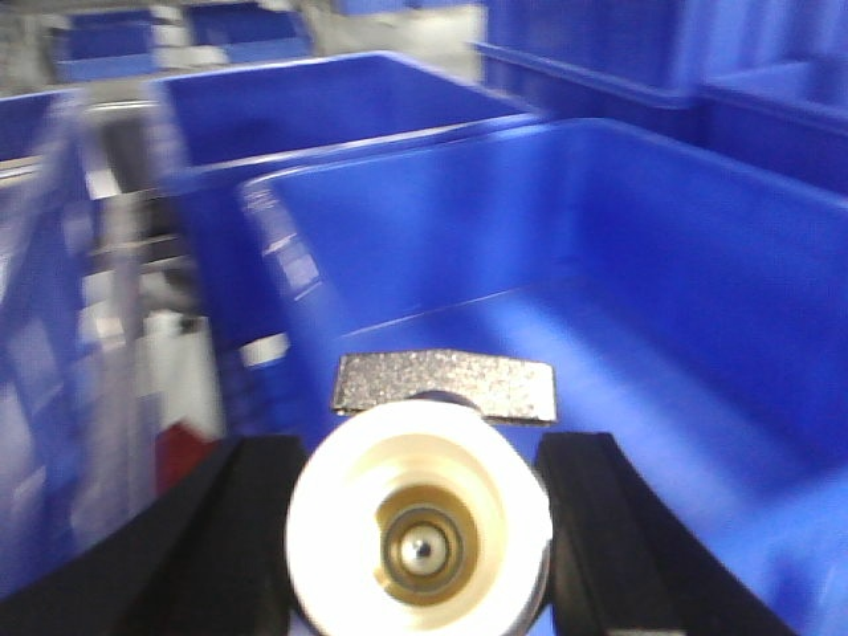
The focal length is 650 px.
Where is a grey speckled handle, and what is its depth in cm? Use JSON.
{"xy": [444, 384], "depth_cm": 10.8}
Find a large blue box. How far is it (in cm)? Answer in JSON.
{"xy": [636, 305], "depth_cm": 58.9}
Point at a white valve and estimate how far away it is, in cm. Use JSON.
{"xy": [419, 530], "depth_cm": 10.0}
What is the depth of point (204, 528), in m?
0.086
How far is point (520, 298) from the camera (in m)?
0.634
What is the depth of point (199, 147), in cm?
92.0
